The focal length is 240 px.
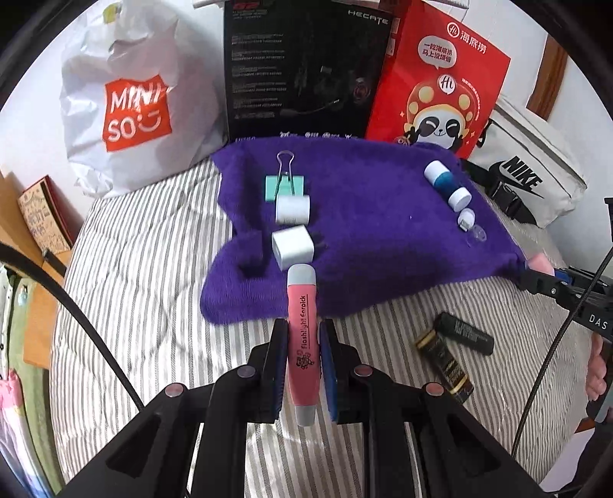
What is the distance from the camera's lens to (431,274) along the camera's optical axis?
0.590 ft

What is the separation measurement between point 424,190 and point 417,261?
0.134m

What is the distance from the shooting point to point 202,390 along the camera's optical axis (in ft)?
0.234

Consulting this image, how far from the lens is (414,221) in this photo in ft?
0.829

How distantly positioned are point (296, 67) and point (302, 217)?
0.203 meters

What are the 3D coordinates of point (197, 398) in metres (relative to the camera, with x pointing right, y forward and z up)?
(-0.037, 0.068, -0.047)

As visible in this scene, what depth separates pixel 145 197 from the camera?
0.249 metres

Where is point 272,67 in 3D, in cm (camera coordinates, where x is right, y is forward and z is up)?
(-3.7, 21.2, 24.4)

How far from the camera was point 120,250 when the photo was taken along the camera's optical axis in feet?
0.676

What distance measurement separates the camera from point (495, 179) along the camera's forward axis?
0.991 feet

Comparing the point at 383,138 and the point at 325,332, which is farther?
the point at 383,138

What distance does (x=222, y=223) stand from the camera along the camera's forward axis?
23.4cm

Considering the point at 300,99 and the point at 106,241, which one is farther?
the point at 300,99

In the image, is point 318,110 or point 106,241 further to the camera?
point 318,110

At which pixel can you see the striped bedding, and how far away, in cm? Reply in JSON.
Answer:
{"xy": [145, 268], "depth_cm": 19.7}

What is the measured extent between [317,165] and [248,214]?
0.134 metres

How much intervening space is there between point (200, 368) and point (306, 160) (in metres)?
0.260

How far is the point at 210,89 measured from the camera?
0.213 meters
